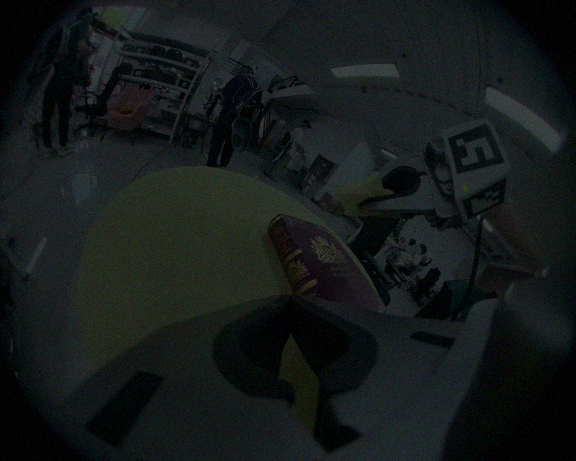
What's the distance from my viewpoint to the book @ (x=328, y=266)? Maybe 0.19 m.
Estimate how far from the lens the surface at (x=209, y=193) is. It's 0.24 m away.
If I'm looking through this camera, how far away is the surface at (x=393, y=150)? I'd estimate 2.92 m.
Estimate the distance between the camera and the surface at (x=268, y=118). About 4.59 m.
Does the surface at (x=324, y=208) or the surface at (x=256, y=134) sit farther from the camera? That's the surface at (x=256, y=134).
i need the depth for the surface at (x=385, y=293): Somewhere near 0.87 m.
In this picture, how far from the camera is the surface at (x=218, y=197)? I'd say 0.24 m.
